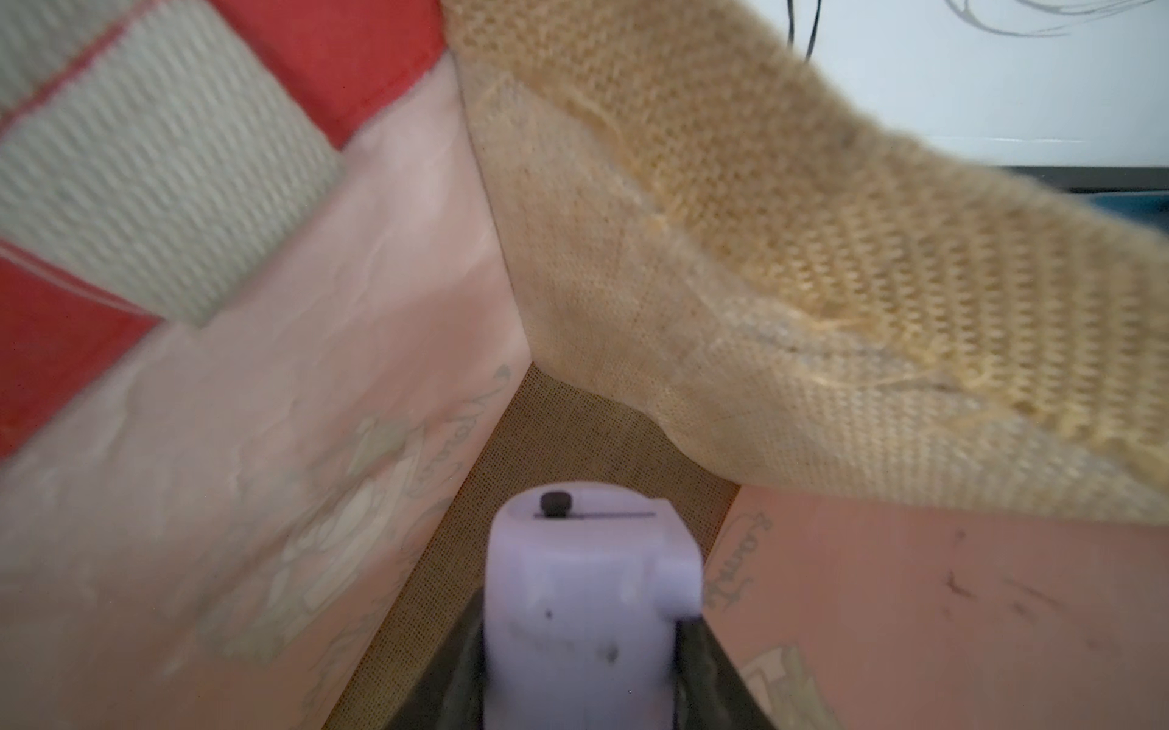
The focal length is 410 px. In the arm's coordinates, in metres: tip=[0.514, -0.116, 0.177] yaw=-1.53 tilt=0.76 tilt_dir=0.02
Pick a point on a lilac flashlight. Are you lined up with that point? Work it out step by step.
Lilac flashlight: at (587, 569)
Spot straight below the gripper: (581, 599)
Error right in the image: about 0.000 m
Error up in the image: about 0.010 m
Image right, in the arm's axes = (cos(yaw), sin(yaw)) = (cos(-1.53), sin(-1.53)) = (0.041, -0.999)
Image up, in the arm's axes = (-sin(yaw), cos(yaw)) = (0.999, 0.041)
Move = error right * image right + error up * image up = 0.000 * (0.041, -0.999) + 0.010 * (0.999, 0.041) = (0.010, 0.000) m
New position = tip + move = (0.514, -0.116) + (0.010, 0.000) = (0.524, -0.116) m
Length of the move = sqrt(0.010^2 + 0.000^2) = 0.010 m
Lined up (within 0.02 m)? 0.010 < 0.02, so yes
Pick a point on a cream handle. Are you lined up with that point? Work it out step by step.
Cream handle: at (145, 183)
Spot straight below the gripper: (581, 599)
Error right in the image: about -0.064 m
Error up in the image: about 0.062 m
Image right, in the arm's axes = (cos(yaw), sin(yaw)) = (cos(-1.53), sin(-1.53)) = (0.041, -0.999)
Image up, in the arm's axes = (-sin(yaw), cos(yaw)) = (0.999, 0.041)
Move = error right * image right + error up * image up = -0.064 * (0.041, -0.999) + 0.062 * (0.999, 0.041) = (0.059, 0.066) m
New position = tip + move = (0.514, -0.116) + (0.059, 0.066) = (0.573, -0.050) m
Length of the move = sqrt(0.059^2 + 0.066^2) = 0.089 m
Lined up (within 0.02 m)? 0.089 >= 0.02, so no
